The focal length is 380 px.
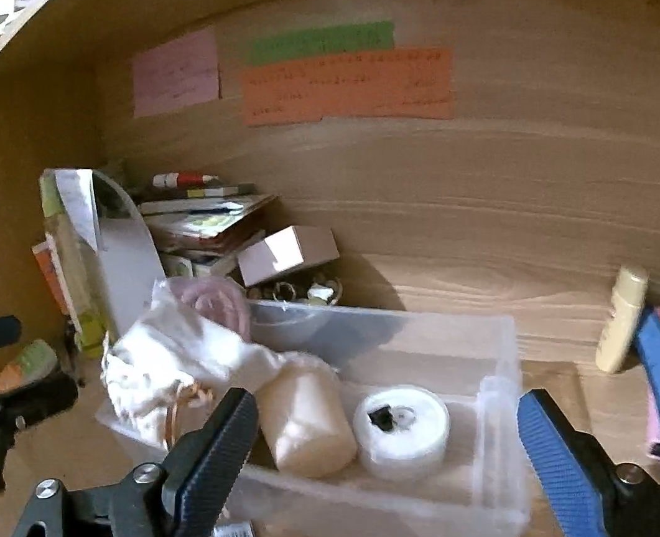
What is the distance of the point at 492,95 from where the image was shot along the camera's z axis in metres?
0.280

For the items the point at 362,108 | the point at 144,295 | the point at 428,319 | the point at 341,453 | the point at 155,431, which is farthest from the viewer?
the point at 144,295

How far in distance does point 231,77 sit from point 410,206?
236mm

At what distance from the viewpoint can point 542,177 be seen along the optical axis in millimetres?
290

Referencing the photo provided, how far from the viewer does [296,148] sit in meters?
0.374

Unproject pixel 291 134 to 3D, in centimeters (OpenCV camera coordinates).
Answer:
(-4.1, -13.4, 37.1)

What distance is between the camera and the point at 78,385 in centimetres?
34.9

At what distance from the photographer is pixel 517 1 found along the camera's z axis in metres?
0.234

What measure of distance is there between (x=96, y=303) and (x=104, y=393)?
0.367ft

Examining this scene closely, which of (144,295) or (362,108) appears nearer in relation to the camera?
(362,108)

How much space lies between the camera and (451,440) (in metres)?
0.253

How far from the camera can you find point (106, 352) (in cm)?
21.5

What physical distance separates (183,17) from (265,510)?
17.07 inches

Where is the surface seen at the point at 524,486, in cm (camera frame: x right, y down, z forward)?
(8.4, 9.7, 13.4)

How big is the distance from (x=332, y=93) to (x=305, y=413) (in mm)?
276

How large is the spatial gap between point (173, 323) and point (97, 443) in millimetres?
162

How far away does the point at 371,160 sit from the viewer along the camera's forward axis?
0.349 meters

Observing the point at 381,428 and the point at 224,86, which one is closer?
the point at 381,428

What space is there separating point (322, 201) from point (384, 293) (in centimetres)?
11.4

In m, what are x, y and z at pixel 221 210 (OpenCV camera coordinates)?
(-0.106, -0.057, 0.361)

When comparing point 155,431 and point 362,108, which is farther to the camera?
point 362,108

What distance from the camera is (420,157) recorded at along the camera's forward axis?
330 mm

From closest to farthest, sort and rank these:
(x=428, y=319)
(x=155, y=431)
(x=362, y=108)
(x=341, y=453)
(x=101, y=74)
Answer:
1. (x=155, y=431)
2. (x=341, y=453)
3. (x=428, y=319)
4. (x=362, y=108)
5. (x=101, y=74)
